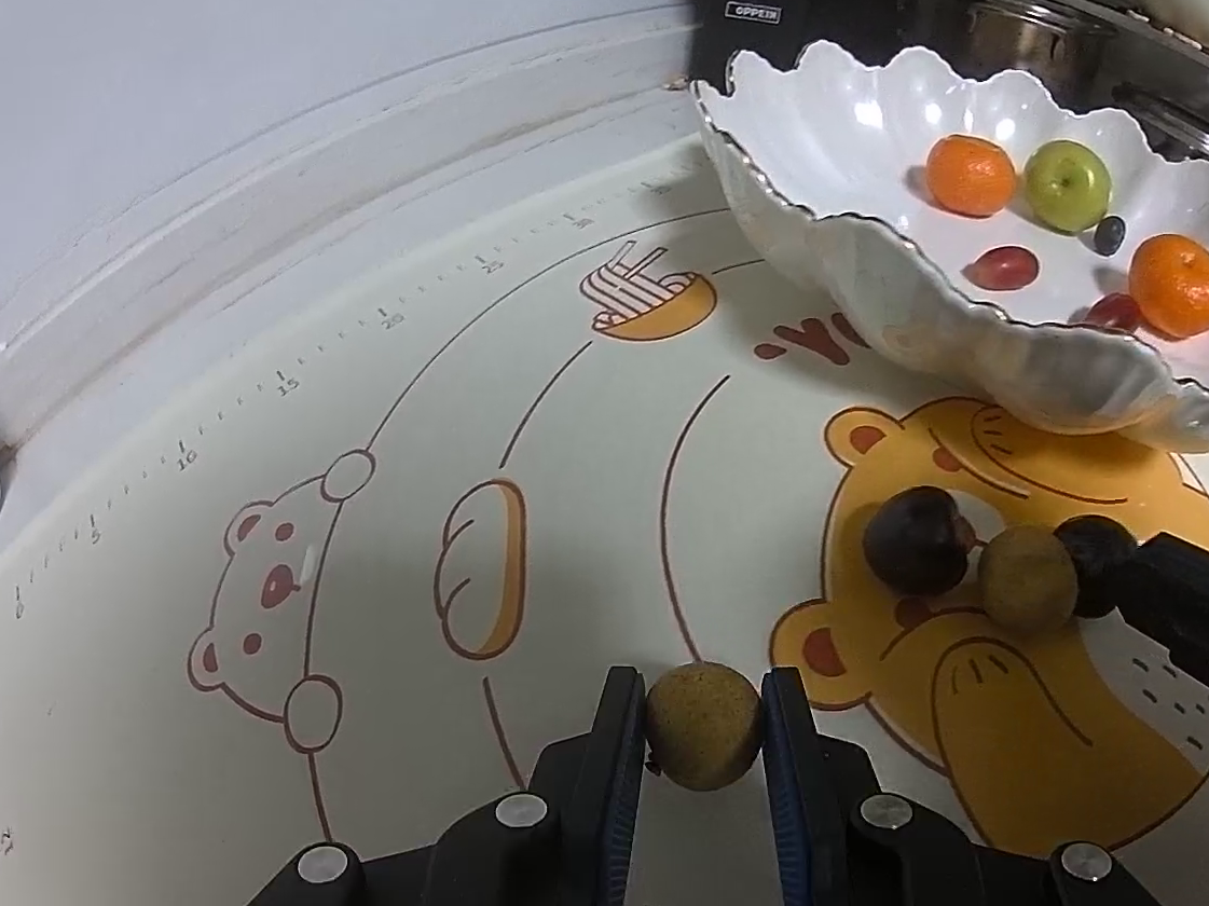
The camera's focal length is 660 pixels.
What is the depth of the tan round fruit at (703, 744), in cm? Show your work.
Real span ≈ 2.3 cm
Endpoints: (703, 662), (703, 791)
Span in pixels = 791 − 662 = 129 px
Depth = focal length × real span / span in pixels = 660 × 2.3 / 129 = 11.8 cm
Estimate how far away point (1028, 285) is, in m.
0.25
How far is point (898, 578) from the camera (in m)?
0.16
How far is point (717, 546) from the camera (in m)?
0.17
